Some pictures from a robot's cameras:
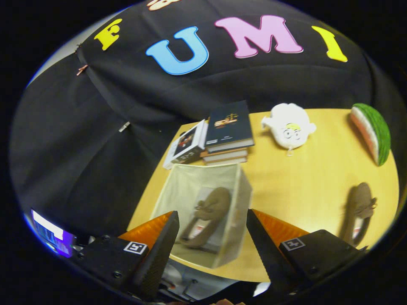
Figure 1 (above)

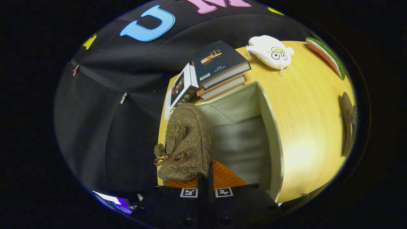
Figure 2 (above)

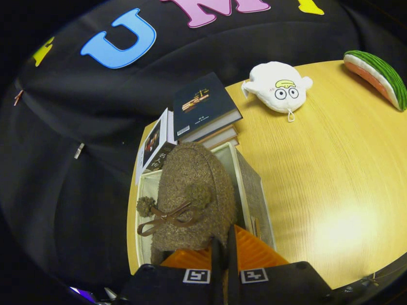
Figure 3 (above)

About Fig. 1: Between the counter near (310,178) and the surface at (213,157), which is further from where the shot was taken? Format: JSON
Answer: {"answer": "surface at (213,157)"}
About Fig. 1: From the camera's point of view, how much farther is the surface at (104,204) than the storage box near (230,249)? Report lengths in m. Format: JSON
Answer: {"answer_m": 0.511}
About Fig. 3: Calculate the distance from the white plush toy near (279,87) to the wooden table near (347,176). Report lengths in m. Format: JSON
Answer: {"answer_m": 0.289}
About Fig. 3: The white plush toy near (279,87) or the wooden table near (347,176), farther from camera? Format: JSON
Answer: {"answer": "white plush toy"}
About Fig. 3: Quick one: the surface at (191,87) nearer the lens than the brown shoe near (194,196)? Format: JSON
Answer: {"answer": false}
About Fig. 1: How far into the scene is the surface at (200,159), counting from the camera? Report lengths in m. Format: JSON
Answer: {"answer_m": 0.609}
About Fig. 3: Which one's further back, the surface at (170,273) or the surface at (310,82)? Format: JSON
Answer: {"answer": "surface at (310,82)"}
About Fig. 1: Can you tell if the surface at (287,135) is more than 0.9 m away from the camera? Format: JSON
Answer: {"answer": false}
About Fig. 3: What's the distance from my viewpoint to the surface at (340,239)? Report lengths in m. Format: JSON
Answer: {"answer_m": 0.167}
